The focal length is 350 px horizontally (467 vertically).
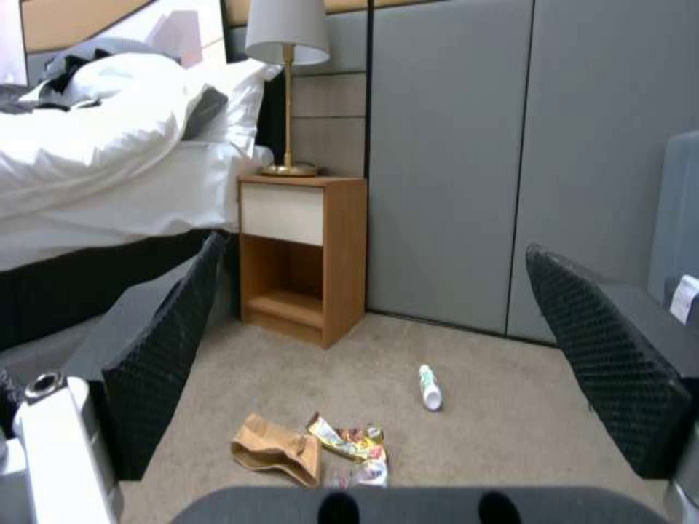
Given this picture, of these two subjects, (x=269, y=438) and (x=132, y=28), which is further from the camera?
(x=132, y=28)

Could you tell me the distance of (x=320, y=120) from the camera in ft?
4.702

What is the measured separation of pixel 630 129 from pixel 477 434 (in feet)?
2.812

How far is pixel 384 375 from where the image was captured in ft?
3.449

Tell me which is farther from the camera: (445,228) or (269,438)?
(445,228)

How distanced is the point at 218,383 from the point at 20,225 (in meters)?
0.502

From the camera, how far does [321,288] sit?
1480 mm

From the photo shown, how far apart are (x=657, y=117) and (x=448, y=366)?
0.830 meters

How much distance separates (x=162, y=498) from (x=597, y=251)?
1299 millimetres

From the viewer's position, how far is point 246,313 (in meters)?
1.343

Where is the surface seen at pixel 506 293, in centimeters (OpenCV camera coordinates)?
(56.9, 8.6, 128.8)

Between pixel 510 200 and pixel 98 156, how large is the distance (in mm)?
1204

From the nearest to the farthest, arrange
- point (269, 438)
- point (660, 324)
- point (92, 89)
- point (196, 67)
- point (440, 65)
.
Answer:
point (660, 324)
point (269, 438)
point (92, 89)
point (440, 65)
point (196, 67)

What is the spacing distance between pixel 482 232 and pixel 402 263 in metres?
0.313

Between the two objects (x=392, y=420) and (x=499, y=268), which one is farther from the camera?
(x=499, y=268)

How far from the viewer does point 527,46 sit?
1150mm

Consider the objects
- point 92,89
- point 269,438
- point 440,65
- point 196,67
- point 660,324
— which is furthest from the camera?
point 196,67

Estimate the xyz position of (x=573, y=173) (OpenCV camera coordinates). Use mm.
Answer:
(728, -217, 1147)

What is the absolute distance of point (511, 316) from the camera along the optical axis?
4.242 ft

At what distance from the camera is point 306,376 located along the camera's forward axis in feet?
3.353

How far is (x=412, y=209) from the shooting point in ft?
4.491

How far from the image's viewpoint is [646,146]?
105.8 cm

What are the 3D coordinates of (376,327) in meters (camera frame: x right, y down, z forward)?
(0.103, 0.185, 1.355)
